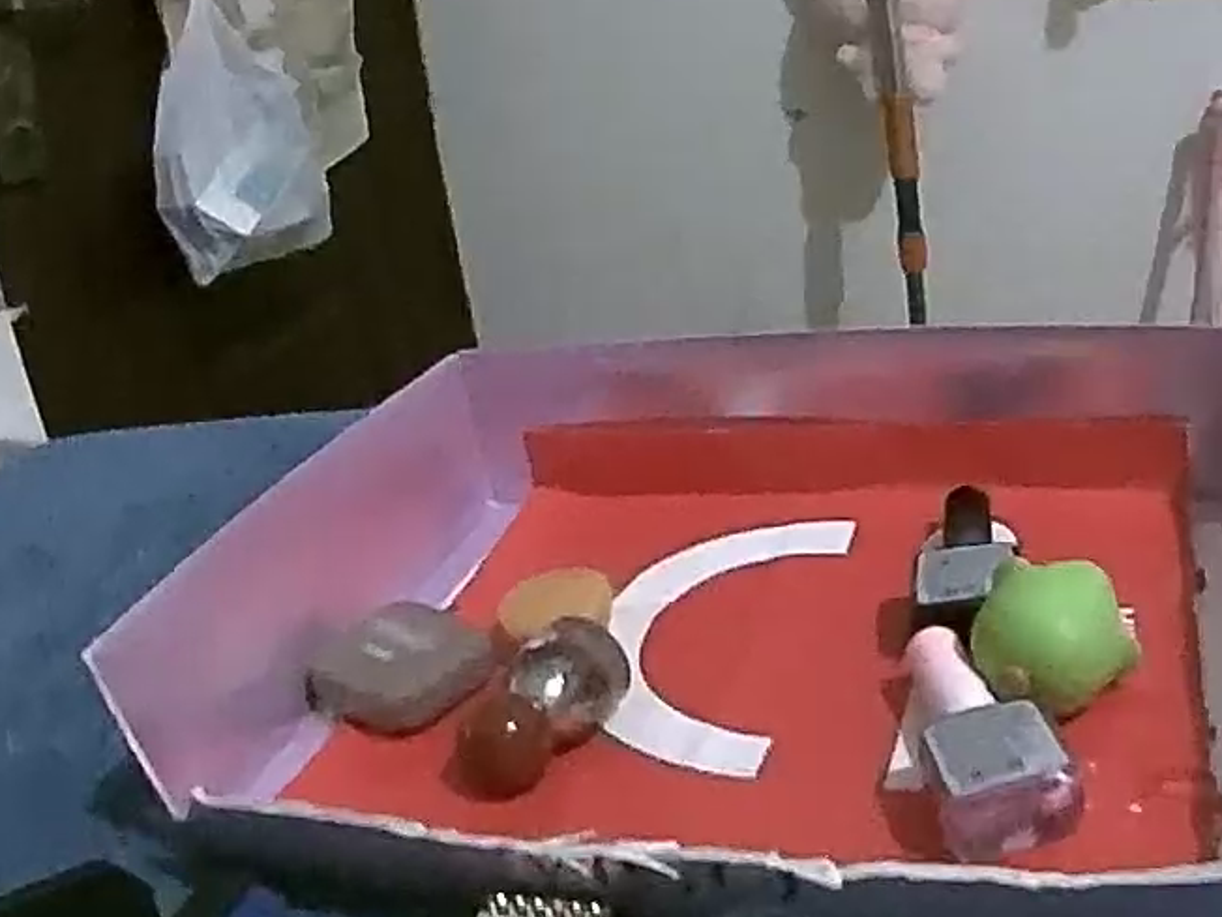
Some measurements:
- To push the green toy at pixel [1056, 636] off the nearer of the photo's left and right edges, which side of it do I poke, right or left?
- Left
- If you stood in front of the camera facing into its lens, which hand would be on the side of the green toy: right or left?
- Left
